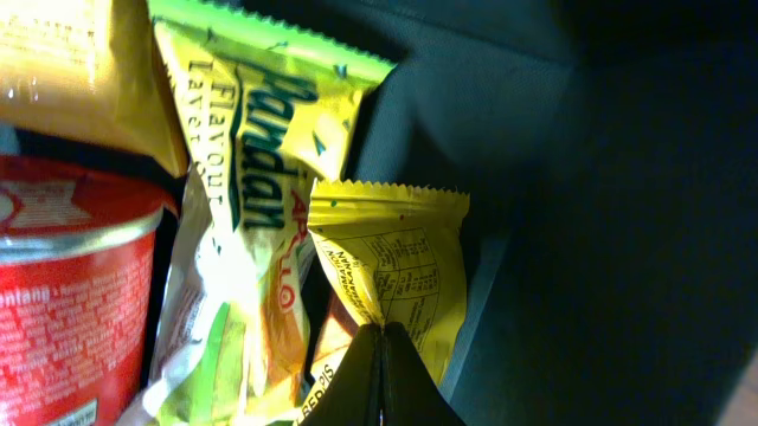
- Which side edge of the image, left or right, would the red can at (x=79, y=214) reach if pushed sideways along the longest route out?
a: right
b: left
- a: right
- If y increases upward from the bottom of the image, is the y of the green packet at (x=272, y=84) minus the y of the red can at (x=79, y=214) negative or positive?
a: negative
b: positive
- b: positive
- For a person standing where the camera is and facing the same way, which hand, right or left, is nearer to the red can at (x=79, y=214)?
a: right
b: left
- b: left
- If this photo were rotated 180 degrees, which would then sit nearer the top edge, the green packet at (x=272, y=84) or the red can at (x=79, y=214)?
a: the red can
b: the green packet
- a: the red can
